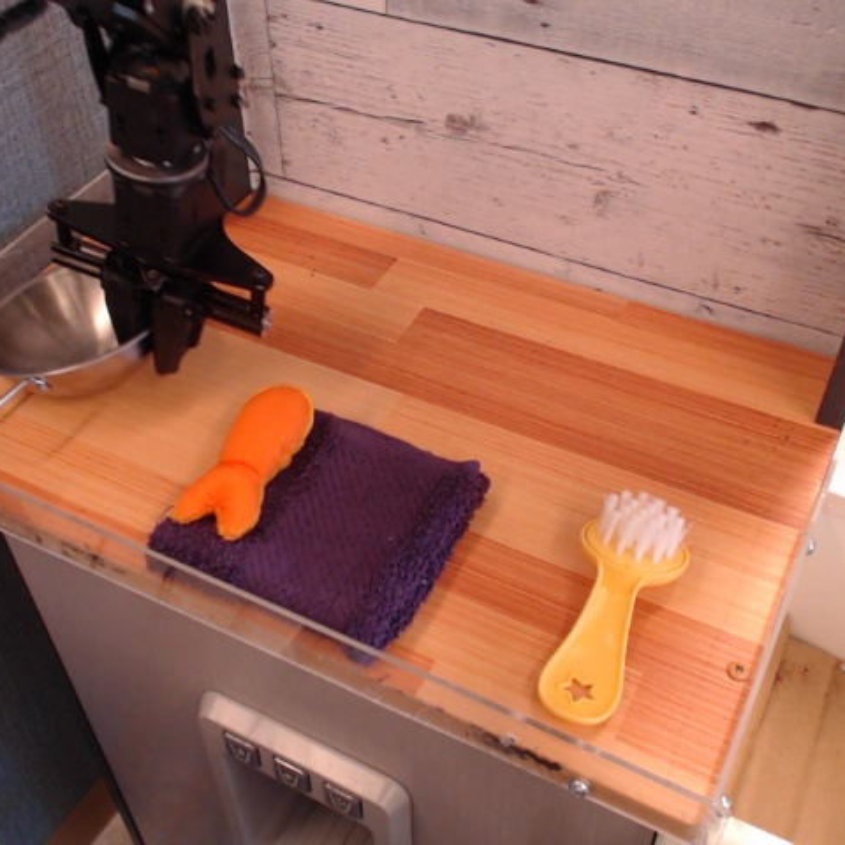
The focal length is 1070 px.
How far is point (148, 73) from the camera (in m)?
0.394
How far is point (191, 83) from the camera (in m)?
0.395
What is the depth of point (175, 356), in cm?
47.5
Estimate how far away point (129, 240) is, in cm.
44.1
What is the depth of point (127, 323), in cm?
47.0
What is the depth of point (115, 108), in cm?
39.8
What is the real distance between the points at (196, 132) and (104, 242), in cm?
6.9
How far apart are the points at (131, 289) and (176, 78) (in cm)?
10.2
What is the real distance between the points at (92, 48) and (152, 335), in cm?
15.0
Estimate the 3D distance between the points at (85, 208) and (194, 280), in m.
0.057
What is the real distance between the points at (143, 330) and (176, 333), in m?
0.033
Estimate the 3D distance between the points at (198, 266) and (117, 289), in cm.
4.0
